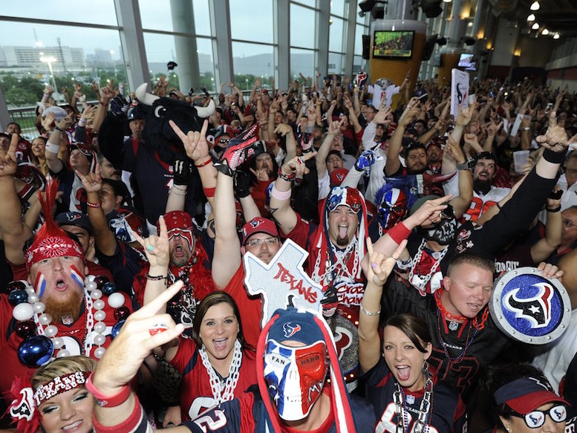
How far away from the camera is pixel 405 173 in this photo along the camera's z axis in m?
4.12

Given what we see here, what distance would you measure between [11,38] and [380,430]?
9.22 m

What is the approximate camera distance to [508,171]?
17.5 ft

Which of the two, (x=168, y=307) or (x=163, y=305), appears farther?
(x=168, y=307)

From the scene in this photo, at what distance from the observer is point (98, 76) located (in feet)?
29.2

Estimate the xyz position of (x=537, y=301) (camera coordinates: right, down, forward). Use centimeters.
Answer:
(124, 42, 170)

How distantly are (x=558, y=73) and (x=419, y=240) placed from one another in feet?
124

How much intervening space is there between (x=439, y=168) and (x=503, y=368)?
3.02 meters

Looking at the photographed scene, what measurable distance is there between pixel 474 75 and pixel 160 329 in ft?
118

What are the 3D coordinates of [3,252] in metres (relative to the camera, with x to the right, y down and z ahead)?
(-2.10, 0.26, 2.72)

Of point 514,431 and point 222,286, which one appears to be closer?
point 514,431

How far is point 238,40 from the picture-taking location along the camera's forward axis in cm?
1257

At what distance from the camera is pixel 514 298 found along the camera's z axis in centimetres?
173

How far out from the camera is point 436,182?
3.90 m

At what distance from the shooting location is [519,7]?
25.2m

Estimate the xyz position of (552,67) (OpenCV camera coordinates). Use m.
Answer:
(25.03, -14.09, 32.37)

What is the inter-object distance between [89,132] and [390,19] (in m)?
11.5

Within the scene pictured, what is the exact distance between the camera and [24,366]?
1.89 meters

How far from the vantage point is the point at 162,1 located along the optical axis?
33.4 ft

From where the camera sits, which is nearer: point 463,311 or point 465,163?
point 463,311

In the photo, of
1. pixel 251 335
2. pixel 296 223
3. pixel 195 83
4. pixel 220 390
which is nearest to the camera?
pixel 220 390

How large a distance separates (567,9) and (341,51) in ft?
66.5

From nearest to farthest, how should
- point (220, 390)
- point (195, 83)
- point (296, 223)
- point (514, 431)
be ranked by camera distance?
point (514, 431), point (220, 390), point (296, 223), point (195, 83)
